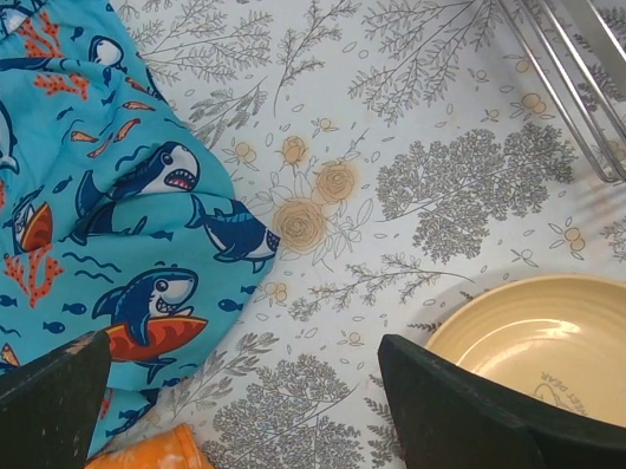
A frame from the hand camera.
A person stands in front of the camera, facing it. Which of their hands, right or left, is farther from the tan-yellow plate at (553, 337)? right
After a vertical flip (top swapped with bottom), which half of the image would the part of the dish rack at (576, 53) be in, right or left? right
